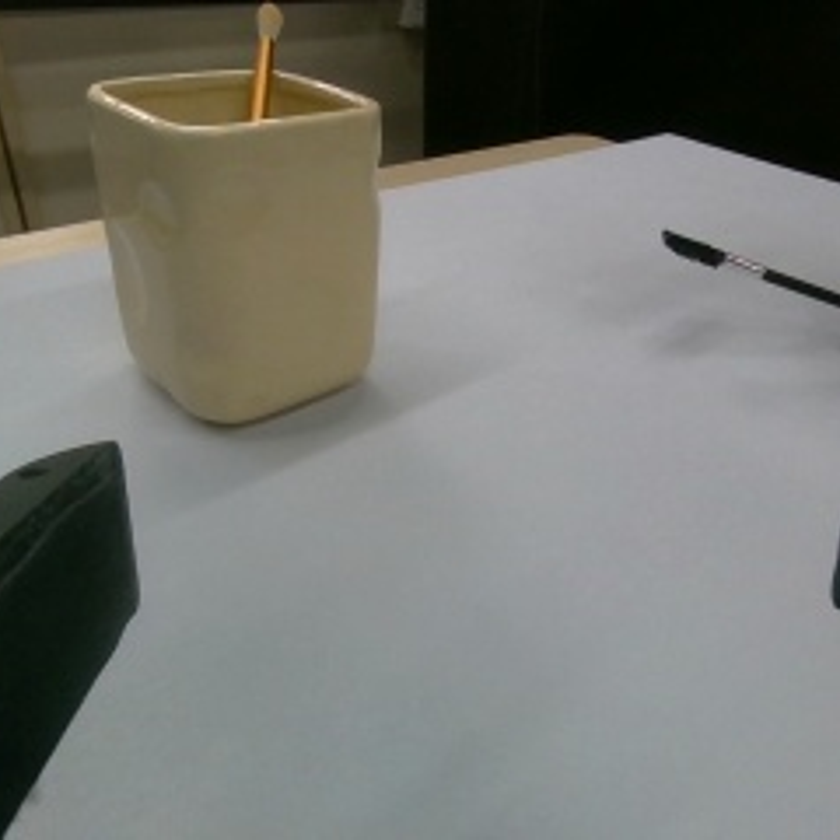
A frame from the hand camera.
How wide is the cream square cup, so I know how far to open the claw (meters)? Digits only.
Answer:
0.096
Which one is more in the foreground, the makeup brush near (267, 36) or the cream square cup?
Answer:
cream square cup
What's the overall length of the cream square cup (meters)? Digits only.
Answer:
0.137
